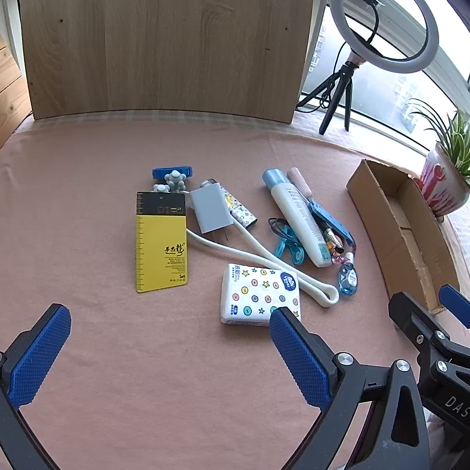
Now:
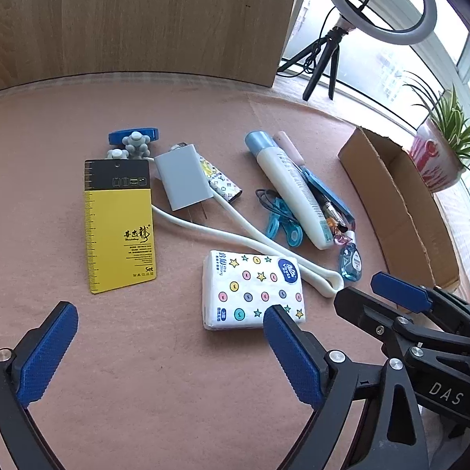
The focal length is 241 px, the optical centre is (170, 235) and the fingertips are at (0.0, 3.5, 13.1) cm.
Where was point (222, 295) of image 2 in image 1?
[235, 296]
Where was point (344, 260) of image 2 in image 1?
[341, 277]
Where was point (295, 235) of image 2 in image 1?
[298, 255]
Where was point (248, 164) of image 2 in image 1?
[264, 197]
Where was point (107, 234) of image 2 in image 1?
[152, 248]
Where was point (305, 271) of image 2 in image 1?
[303, 283]
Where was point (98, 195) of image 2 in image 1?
[146, 219]
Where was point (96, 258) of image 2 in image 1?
[143, 266]
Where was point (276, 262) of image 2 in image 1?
[278, 274]
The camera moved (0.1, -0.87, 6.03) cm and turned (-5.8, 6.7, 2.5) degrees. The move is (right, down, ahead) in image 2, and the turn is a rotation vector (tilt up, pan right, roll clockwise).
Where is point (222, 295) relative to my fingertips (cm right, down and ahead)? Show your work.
Match in image 1: (235, 296)
Lens distortion: small
With the camera's turn undone = (235, 296) rotated by (5.8, -6.7, -2.5) degrees = (207, 267)
Parallax in y = 267 - 295 = -28 px
Pixels from centre = 267 - 235 = 32 px
Depth = (focal length × move down - pixels from centre × move ahead) / parallax = (241 × (-0.87) - 32 × 6.03) / (-28) = (-209.67 - 192.96) / (-28) = -402.63 / (-28) = 14.4 cm
Right of the camera ≈ 3.2 cm
Down from the camera ≈ 3.8 cm
From the fingertips = (right, down, depth) - fingertips = (3.2, 3.8, 14.4) - (0.0, 3.5, 13.1) = (3.2, 0.3, 1.3) cm
Between the fingers? maybe
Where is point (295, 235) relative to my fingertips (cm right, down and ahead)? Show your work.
Match in image 1: (298, 255)
Lens distortion: too large to triangulate
Estimated depth ≈ 19.7 cm
Right of the camera ≈ 11.2 cm
Down from the camera ≈ 0.0 cm
From the fingertips = (right, down, depth) - fingertips = (11.2, 0.0, 19.7) - (0.0, 3.5, 13.1) = (11.2, -3.5, 6.6) cm
Between the fingers? no
